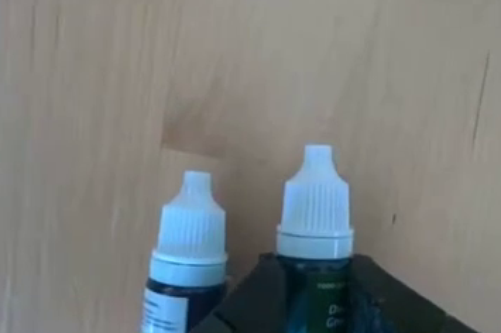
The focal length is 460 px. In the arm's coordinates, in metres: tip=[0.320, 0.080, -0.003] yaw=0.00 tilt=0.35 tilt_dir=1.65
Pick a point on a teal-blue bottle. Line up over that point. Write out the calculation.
Teal-blue bottle: pixel (315, 277)
Going straight down, the gripper lands at: (312, 291)
Offset right in the image: about 0.000 m
Offset up in the image: about 0.005 m
Image right, in the arm's axes = (cos(yaw), sin(yaw)) = (cos(0.00), sin(0.00)) = (1.000, 0.000)
Image up, in the arm's axes = (-sin(yaw), cos(yaw)) = (0.000, 1.000)
Move = offset right * image right + offset up * image up = 0.000 * (1.000, 0.000) + 0.005 * (0.000, 1.000) = (0.000, 0.005) m
New position = tip + move = (0.320, 0.080) + (0.000, 0.005) = (0.320, 0.085) m
Length of the move = sqrt(0.000^2 + 0.005^2) = 0.005 m
Lined up before moving (within 0.02 m)? 0.005 < 0.02, so yes
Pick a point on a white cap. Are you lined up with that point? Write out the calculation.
White cap: pixel (184, 277)
Going straight down, the gripper lands at: (312, 291)
Offset right in the image: about -0.029 m
Offset up in the image: about 0.004 m
Image right, in the arm's axes = (cos(yaw), sin(yaw)) = (cos(0.00), sin(0.00)) = (1.000, 0.000)
Image up, in the arm's axes = (-sin(yaw), cos(yaw)) = (0.000, 1.000)
Move = offset right * image right + offset up * image up = -0.029 * (1.000, 0.000) + 0.004 * (0.000, 1.000) = (-0.029, 0.004) m
New position = tip + move = (0.320, 0.080) + (-0.029, 0.004) = (0.291, 0.084) m
Length of the move = sqrt((-0.029)^2 + 0.004^2) = 0.029 m
Lined up (within 0.02 m)? 0.029 >= 0.02, so no
